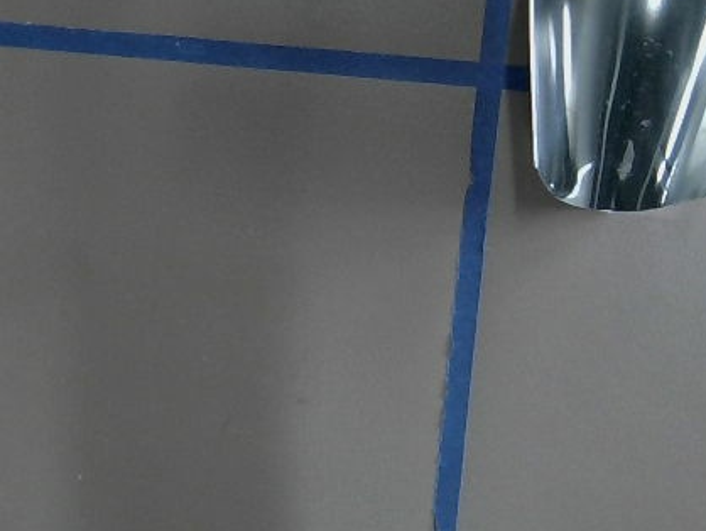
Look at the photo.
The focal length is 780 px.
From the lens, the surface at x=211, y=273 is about 0.323 m away.
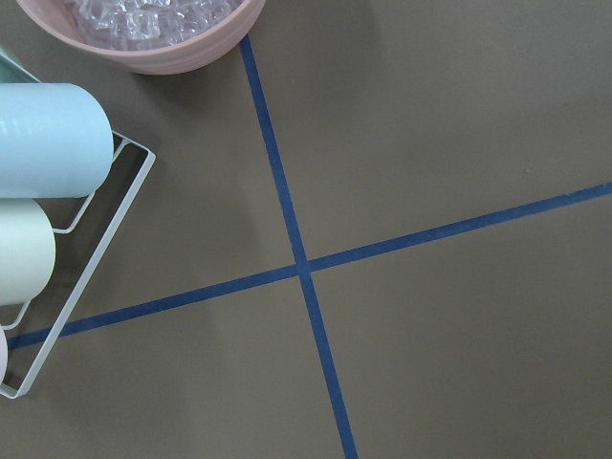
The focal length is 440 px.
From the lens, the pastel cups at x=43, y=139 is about 0.252 m away.
